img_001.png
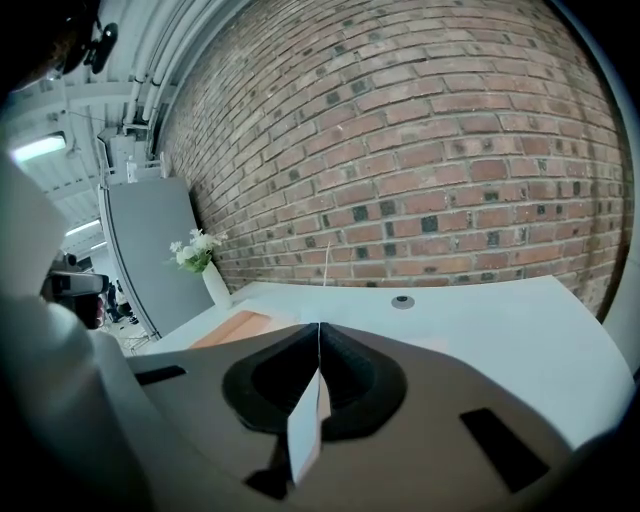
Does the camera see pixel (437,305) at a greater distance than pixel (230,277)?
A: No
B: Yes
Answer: A
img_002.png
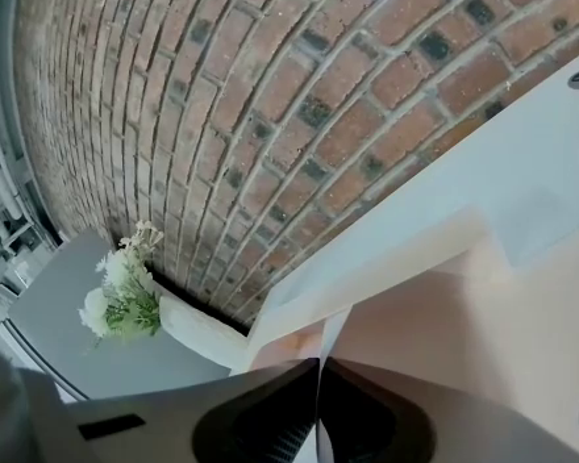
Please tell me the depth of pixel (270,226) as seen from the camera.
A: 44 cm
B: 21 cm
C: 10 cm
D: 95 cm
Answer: A
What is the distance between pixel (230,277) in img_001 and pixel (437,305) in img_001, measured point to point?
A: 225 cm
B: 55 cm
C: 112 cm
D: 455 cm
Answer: C
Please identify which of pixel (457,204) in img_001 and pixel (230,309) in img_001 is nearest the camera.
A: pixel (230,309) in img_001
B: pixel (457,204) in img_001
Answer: B
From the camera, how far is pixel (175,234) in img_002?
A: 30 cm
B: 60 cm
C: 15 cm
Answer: B
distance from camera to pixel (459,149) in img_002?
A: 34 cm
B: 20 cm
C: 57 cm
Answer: B
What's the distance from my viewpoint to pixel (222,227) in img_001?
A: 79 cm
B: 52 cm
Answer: A
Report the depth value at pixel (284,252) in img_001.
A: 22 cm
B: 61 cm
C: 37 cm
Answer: B
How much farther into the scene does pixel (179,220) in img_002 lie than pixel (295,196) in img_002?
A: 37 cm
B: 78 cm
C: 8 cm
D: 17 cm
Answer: D
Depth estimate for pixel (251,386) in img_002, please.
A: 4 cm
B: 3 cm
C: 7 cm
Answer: C
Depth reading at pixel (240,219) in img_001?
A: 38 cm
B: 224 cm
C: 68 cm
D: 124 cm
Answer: C
